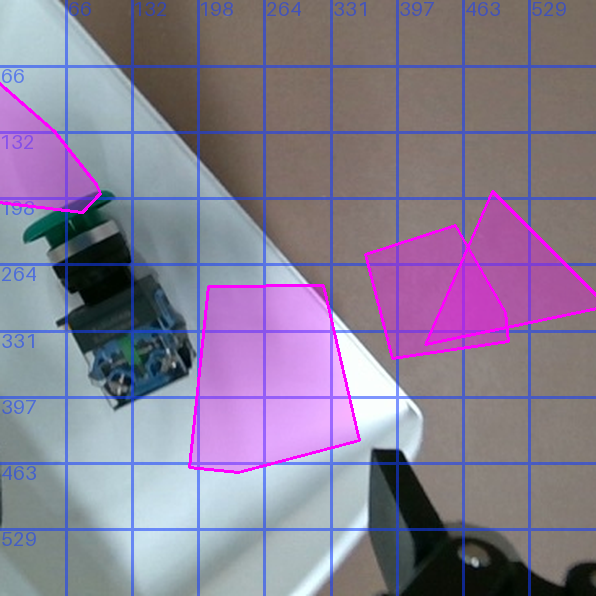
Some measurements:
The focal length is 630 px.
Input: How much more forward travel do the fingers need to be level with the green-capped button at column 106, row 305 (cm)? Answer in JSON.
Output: {"estimate_cm": 7.6}
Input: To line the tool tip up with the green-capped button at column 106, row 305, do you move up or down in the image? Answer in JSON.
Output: {"estimate": "up"}
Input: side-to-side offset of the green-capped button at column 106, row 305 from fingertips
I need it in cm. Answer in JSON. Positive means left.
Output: {"left_cm": 3.5}
